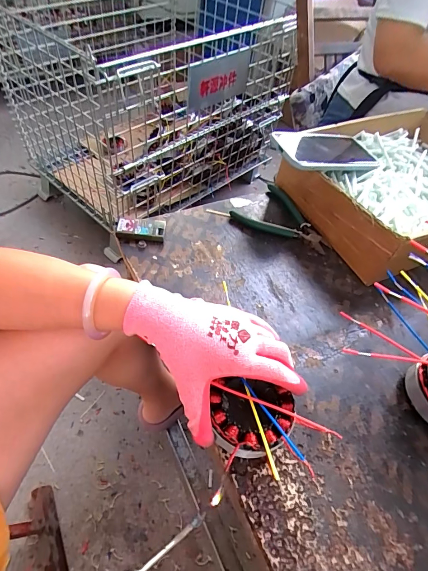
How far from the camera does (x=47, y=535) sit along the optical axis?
677mm

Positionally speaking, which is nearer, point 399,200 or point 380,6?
point 399,200

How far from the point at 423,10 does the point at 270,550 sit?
960 millimetres

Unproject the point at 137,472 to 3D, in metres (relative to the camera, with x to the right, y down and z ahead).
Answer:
(-0.183, 0.446, 0.805)

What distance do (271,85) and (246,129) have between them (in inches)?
6.36

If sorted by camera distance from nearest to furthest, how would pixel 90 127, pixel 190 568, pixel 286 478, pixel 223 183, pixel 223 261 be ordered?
pixel 286 478 → pixel 223 261 → pixel 190 568 → pixel 90 127 → pixel 223 183

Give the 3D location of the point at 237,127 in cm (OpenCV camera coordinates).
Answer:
(8.1, -54.9, 122.4)

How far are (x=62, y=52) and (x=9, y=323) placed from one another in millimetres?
857

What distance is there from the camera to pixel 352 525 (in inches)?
12.18

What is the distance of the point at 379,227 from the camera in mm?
435

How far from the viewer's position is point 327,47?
1.061 m

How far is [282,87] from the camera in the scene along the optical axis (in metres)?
1.266

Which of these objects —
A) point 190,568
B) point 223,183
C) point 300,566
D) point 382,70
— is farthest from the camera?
point 223,183

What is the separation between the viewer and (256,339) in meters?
0.323

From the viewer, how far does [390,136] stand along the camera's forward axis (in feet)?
2.000

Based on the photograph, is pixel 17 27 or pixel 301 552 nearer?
pixel 301 552

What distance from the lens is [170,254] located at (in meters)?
0.478

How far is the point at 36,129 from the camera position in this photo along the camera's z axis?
1187 millimetres

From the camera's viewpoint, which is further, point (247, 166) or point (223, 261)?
point (247, 166)

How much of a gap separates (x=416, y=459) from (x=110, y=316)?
334 mm

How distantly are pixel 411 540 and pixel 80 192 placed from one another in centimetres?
121.0

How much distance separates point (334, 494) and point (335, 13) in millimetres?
1216

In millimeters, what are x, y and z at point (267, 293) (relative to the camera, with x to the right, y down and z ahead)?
(70, 10, 457)
